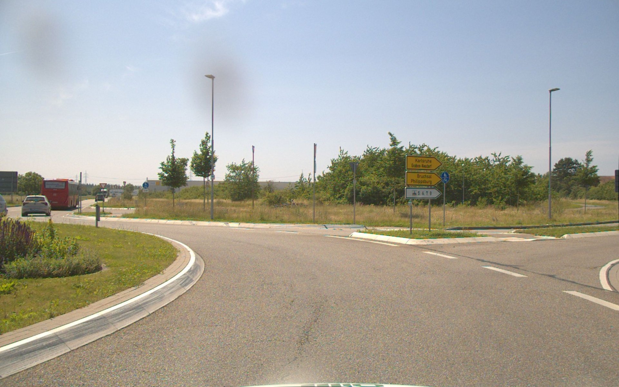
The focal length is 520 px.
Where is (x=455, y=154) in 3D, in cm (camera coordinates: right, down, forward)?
(1860, -451, 6889)

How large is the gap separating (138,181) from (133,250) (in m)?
40.1

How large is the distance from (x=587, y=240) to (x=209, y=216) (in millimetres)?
20535

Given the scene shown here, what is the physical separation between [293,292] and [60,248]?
12.8 ft

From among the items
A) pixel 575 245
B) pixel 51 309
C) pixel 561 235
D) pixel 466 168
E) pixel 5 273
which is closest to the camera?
pixel 51 309

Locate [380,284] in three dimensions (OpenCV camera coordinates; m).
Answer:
(1.16, 1.57, 9.09)

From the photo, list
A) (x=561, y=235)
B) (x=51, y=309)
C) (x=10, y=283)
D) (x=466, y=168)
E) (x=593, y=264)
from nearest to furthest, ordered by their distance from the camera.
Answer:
(x=51, y=309) < (x=10, y=283) < (x=593, y=264) < (x=561, y=235) < (x=466, y=168)

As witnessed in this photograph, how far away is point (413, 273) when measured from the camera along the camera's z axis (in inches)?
412

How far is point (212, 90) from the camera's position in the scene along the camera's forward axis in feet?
100.0

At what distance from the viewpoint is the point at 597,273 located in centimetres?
1096

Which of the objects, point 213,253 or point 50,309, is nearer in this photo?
point 50,309

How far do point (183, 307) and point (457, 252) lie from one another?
9.64 m

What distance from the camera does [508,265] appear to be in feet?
39.3

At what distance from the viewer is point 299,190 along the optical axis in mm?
76172

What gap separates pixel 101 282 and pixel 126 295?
888 millimetres

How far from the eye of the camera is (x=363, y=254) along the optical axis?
13.4 meters

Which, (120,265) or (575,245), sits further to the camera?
(575,245)

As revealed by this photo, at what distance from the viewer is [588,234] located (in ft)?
73.0

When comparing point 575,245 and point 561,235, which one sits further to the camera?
point 561,235

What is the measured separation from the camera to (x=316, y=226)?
2524 centimetres

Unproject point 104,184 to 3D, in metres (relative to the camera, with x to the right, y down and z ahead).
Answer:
(-18.38, -0.50, 45.50)

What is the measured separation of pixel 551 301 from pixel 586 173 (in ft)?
151

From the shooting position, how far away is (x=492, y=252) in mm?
14827
